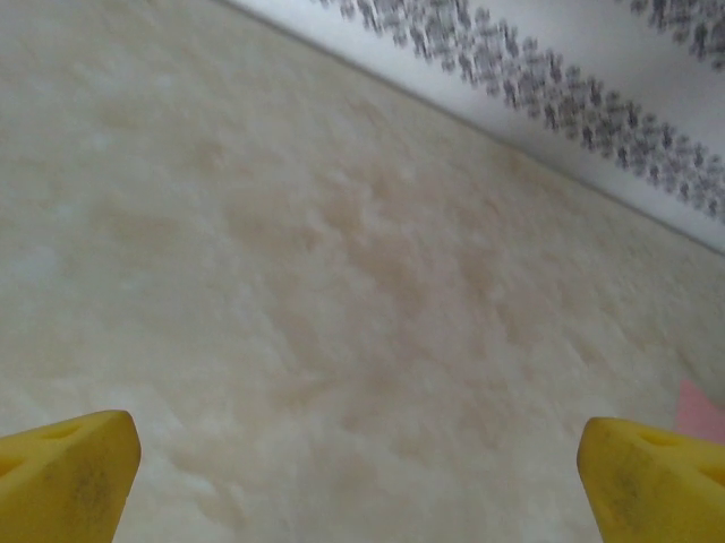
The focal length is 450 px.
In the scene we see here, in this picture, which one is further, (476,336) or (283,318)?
(476,336)

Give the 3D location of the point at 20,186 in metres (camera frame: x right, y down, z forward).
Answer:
(-0.193, -0.052, 0.254)

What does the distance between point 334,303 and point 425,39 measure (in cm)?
30.7

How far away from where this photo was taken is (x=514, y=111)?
1.673ft

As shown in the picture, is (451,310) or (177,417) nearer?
(177,417)

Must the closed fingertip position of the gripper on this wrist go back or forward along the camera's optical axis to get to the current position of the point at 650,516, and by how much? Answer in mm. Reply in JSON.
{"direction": "back", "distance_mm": 21}

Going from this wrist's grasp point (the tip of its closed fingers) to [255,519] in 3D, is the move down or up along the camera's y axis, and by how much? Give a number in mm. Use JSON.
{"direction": "down", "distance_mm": 91}

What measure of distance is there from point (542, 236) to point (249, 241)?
1.034 ft

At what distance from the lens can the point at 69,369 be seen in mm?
221

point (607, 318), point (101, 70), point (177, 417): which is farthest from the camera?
point (607, 318)

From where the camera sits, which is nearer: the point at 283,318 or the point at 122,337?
the point at 122,337

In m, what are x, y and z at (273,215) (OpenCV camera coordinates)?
(-0.060, -0.044, 0.326)

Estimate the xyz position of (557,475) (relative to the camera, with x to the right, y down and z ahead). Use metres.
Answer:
(0.150, 0.148, 0.326)

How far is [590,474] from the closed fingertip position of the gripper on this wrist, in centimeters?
4.8

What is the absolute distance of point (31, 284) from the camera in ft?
0.761

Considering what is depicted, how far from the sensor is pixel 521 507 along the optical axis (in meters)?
0.299

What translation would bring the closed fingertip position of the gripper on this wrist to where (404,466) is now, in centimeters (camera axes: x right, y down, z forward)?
(3.0, 8.5, 18.2)

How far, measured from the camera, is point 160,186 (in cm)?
29.6

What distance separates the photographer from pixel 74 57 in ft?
1.034

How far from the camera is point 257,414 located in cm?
25.2

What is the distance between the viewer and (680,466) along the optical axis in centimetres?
6.9

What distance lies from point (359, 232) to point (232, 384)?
0.519 ft

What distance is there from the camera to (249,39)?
0.413m

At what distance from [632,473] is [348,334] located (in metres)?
0.233

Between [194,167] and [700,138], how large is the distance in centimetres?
56.7

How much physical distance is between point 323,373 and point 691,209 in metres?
0.608

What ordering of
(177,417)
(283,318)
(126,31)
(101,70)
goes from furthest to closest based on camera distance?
(126,31) > (101,70) > (283,318) > (177,417)
